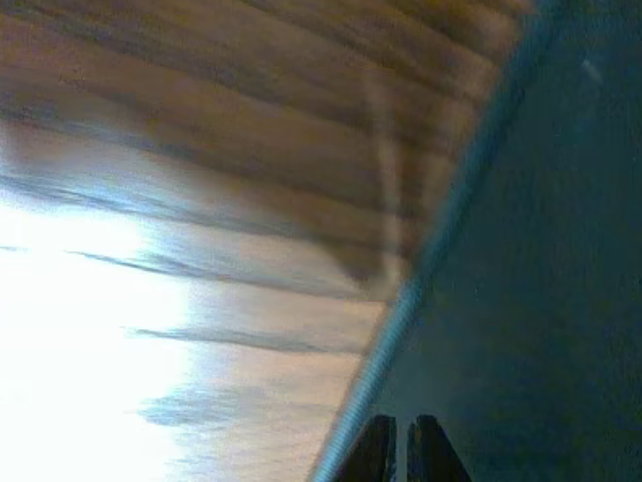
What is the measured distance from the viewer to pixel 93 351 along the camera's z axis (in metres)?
0.10

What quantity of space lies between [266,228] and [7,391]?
5.0 cm

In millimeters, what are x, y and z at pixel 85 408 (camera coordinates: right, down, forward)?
(-42, 30, 101)

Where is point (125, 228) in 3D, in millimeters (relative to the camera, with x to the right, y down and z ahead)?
(-29, -2, 84)

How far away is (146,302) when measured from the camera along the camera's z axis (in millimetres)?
93

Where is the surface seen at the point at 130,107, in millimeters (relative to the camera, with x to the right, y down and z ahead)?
(-25, -18, 75)

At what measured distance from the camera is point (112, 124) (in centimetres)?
7.6

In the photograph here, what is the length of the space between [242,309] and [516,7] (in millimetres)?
71

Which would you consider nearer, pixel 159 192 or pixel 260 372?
pixel 159 192

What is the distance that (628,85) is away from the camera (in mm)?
95

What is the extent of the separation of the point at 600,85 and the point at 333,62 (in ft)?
0.18

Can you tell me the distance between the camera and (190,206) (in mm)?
86

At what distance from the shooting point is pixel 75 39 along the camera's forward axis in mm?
69

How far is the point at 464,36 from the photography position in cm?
8.4

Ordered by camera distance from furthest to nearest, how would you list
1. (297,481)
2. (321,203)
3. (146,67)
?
(297,481)
(321,203)
(146,67)

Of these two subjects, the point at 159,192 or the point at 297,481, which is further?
the point at 297,481

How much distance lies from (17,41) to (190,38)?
1.9 cm

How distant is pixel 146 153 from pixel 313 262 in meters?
0.04

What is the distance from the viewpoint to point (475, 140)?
9.7 cm

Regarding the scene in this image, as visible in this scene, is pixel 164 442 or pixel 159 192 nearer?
pixel 159 192

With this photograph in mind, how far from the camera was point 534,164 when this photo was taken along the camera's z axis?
10.3 centimetres

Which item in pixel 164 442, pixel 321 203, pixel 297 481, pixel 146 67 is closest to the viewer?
pixel 146 67
